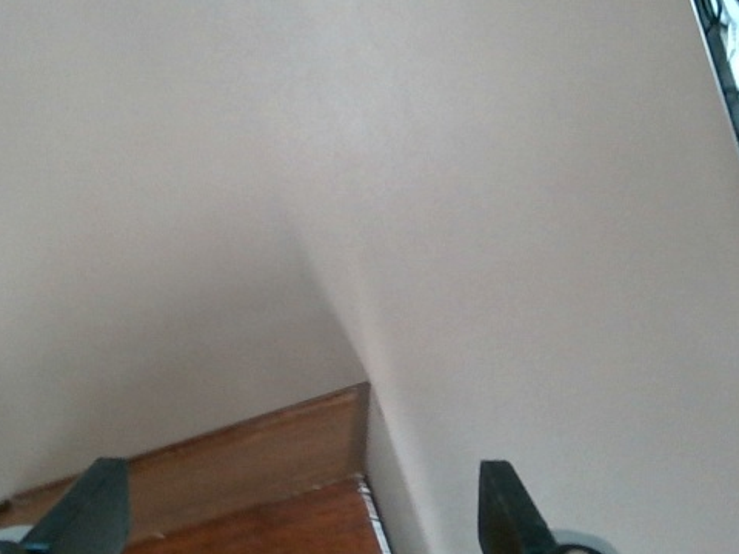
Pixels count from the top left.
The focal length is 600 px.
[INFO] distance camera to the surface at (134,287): 20.3 in
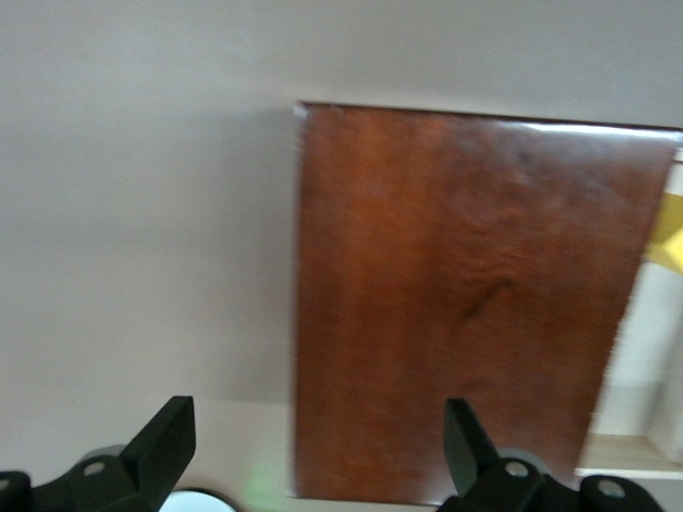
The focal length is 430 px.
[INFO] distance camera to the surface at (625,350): 17.1 in
